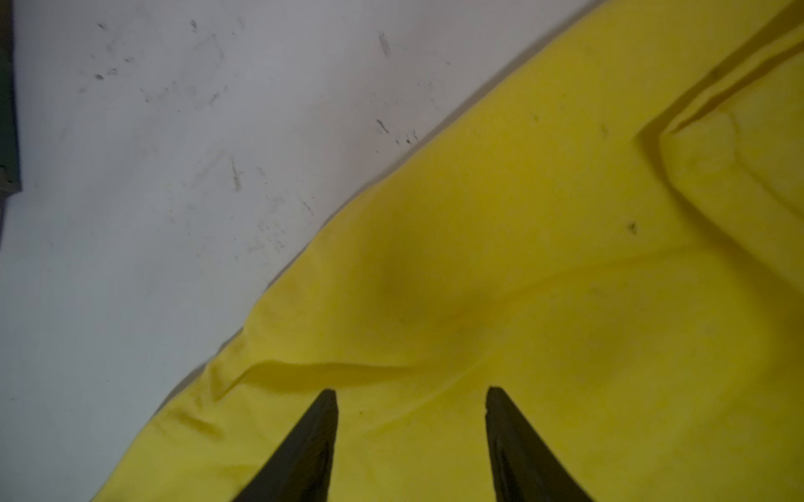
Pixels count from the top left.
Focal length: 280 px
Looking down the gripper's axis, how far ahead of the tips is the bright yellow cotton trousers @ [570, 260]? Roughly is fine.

5 cm.

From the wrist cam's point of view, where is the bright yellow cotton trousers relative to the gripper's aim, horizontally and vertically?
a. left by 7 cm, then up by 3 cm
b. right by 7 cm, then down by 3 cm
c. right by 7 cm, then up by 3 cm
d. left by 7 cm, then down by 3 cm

c

